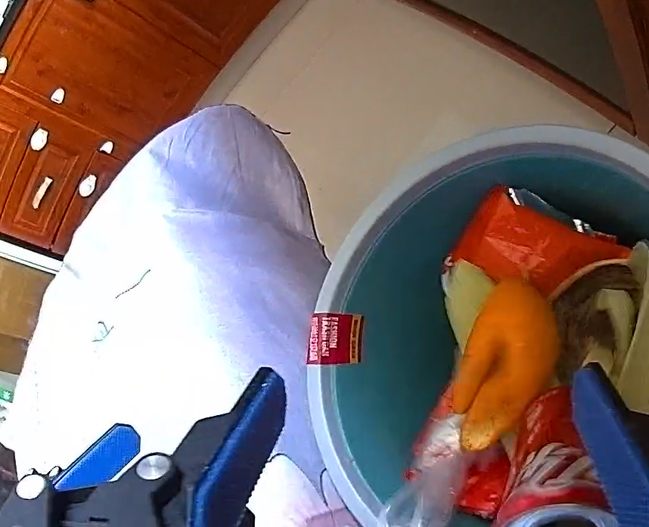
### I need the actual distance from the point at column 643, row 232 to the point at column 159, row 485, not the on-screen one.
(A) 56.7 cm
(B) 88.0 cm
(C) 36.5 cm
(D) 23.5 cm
D

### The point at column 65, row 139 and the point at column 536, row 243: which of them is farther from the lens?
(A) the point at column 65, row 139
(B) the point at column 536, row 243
A

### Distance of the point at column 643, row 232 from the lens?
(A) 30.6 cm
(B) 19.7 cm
B

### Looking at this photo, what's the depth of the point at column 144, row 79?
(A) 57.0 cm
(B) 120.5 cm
B

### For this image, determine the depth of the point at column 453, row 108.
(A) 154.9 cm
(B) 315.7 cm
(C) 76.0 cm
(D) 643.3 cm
C

